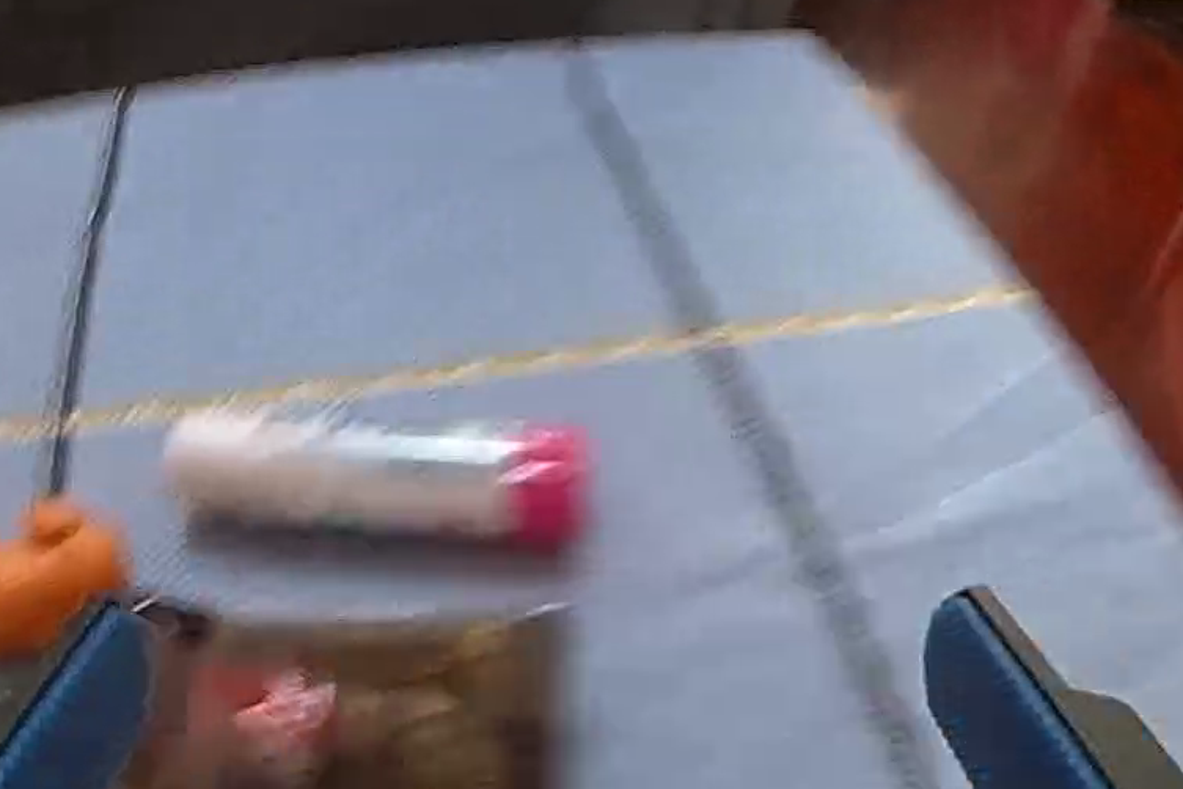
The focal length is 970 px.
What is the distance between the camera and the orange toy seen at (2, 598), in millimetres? Roughly 166 mm.
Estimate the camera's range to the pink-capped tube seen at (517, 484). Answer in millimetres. It's 189 mm away.
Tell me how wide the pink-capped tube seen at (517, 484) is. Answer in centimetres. Maybe 2.2 cm.
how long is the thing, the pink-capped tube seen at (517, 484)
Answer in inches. It measures roughly 3.5 in.
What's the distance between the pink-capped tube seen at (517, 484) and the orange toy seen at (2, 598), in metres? 0.108 m
